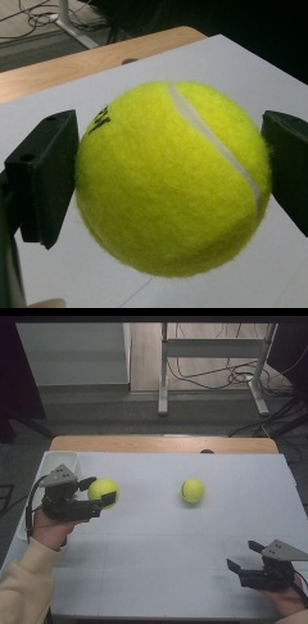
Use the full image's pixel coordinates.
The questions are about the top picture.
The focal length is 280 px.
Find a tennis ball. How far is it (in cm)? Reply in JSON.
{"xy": [173, 176], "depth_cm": 6.4}
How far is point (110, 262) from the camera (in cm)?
25.8
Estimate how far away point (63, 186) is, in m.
0.081
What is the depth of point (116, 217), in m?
0.070
